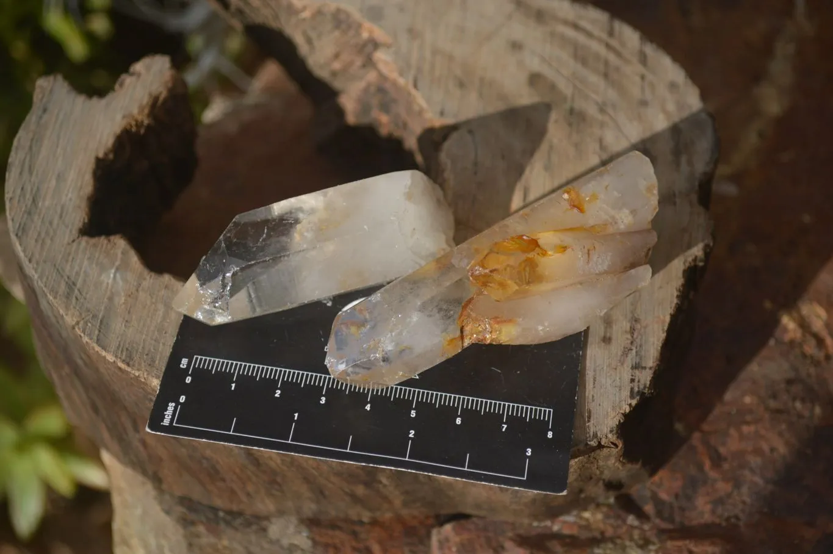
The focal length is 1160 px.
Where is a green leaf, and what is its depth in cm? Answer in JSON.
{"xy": [25, 496], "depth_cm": 35.5}
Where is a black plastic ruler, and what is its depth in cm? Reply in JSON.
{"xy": [374, 426], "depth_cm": 24.5}
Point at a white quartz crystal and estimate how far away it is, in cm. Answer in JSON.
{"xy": [508, 279], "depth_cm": 24.6}
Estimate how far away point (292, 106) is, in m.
0.379
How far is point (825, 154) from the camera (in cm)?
34.9
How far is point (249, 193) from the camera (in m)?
0.344
